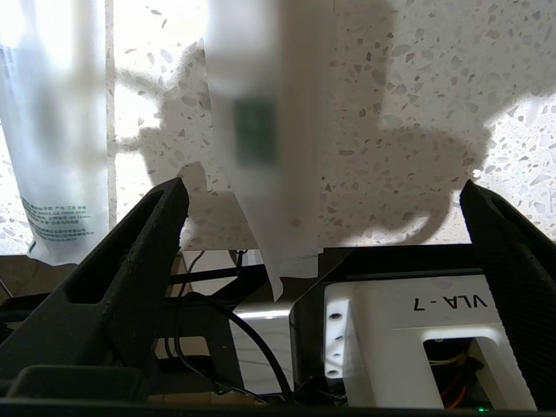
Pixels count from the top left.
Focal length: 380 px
> The point at 458,71 — depth? A rough figure will do.
The distance between the lens and the point at 458,71 is 13cm.
> Do you think the whitish wrapped toiletry located at 265,133 or the point at 222,269 is closer to the camera?
Between the whitish wrapped toiletry located at 265,133 and the point at 222,269, the lens is nearest to the whitish wrapped toiletry located at 265,133.
> Let me know the depth of the point at 117,54. A rough figure will do.
Along the camera's viewing axis, the point at 117,54 is 13cm out.
> Q: distance between the point at 461,17 and the point at 306,196? A rough figure will do.
Taking depth into account, the point at 461,17 and the point at 306,196 are 8cm apart.
> what depth is the point at 4,228 at
A rough figure will do.
From where the picture was taken, the point at 4,228 is about 17cm away.
> Estimate how far from the lens the point at 461,17 is. A rough figure will do.
The point at 461,17 lies at roughly 12cm from the camera.
